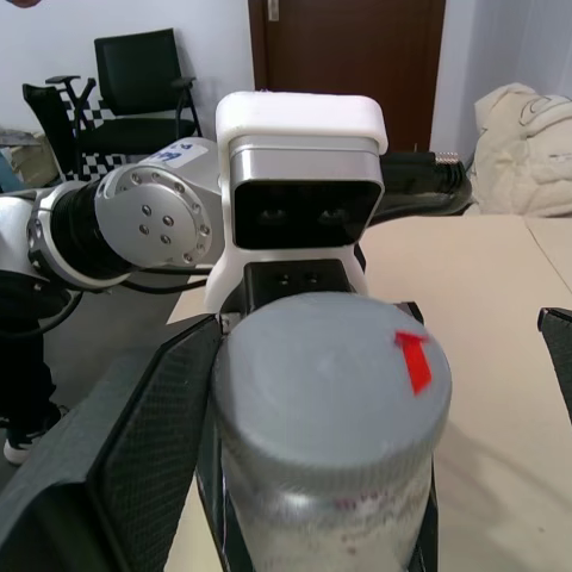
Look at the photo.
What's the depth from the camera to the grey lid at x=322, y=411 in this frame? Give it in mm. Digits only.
80
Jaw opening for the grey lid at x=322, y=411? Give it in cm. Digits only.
4.3
